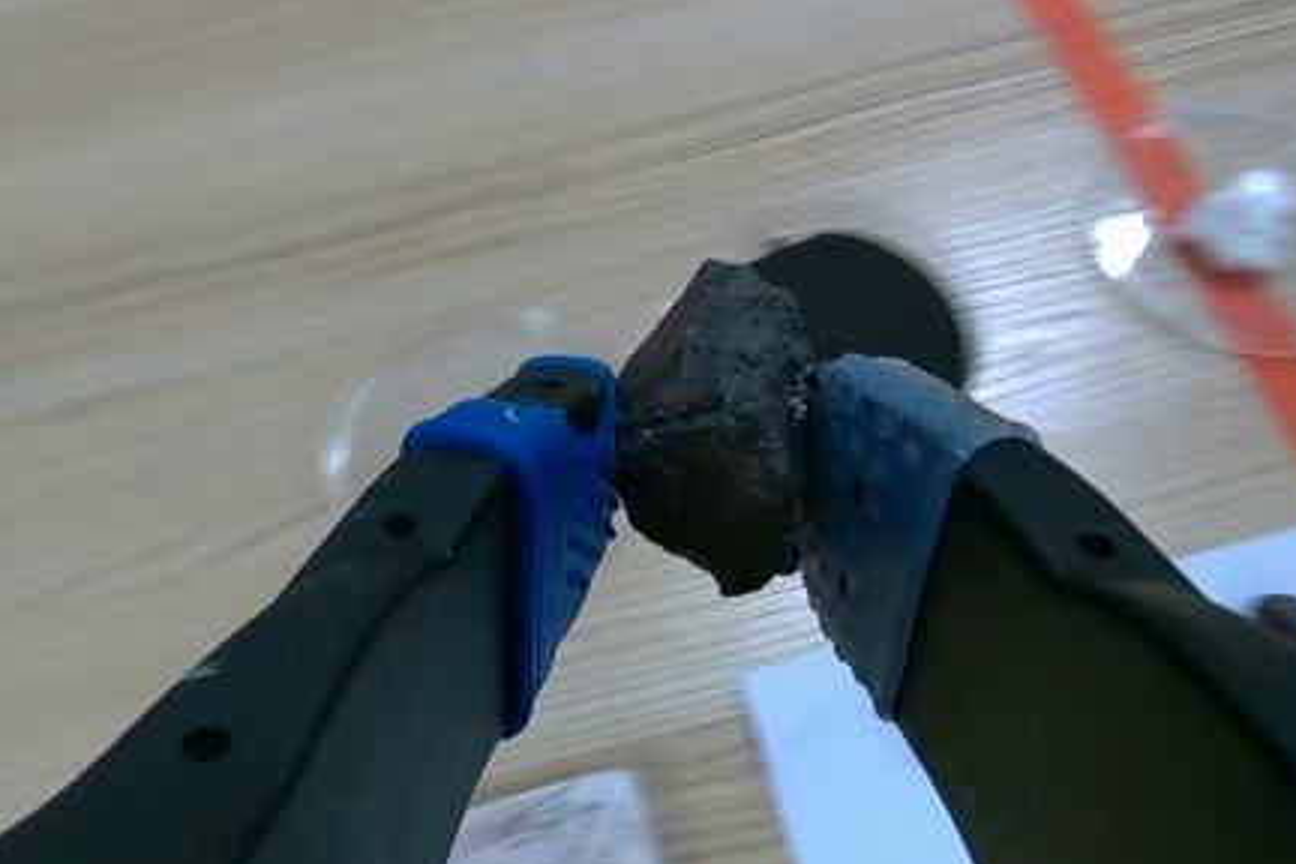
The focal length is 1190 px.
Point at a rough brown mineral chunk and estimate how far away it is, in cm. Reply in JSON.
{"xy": [718, 385], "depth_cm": 12.5}
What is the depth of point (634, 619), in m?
0.305
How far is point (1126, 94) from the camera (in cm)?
37.7
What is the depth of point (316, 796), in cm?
7.5
